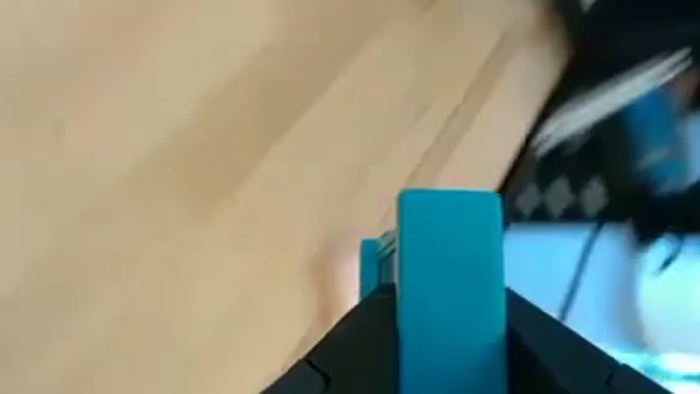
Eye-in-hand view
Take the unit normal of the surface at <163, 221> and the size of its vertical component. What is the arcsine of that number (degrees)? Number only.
90
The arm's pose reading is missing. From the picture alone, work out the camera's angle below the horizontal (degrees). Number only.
44
